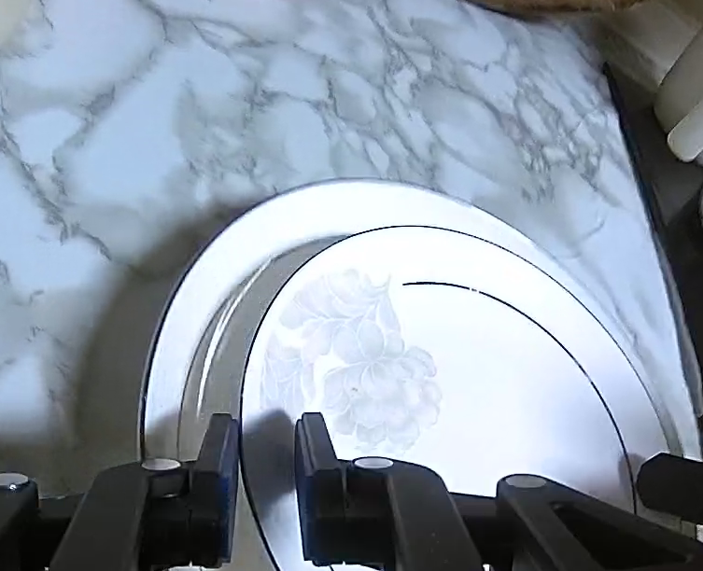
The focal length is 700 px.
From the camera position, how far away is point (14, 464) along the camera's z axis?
0.168 m

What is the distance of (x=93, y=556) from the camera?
0.072m

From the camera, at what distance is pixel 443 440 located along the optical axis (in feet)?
0.664

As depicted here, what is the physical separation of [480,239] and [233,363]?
101 mm

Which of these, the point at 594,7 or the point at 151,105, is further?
the point at 594,7

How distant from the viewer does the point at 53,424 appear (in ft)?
0.588

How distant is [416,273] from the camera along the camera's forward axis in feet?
0.715

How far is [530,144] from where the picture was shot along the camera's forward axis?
1.294ft

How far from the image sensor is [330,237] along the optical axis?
0.684 ft

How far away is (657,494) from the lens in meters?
0.194

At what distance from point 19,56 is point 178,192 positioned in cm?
9.1

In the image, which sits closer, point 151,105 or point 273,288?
point 273,288

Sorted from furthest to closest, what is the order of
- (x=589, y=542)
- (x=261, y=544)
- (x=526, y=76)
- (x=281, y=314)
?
(x=526, y=76) → (x=281, y=314) → (x=261, y=544) → (x=589, y=542)

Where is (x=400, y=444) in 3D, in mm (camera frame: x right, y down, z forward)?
(14, 45, 194)

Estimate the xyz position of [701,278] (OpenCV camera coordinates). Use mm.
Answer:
(222, -3, 402)

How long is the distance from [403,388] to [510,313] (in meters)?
0.052

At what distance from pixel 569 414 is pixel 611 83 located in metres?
0.374

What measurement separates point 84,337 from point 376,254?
92mm

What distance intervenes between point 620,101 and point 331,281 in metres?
0.392

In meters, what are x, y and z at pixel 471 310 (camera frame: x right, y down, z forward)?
(0.039, 0.008, 0.226)

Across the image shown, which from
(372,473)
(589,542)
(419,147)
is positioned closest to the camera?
(589,542)

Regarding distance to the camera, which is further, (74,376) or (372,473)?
(74,376)

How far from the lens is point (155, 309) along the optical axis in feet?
0.711
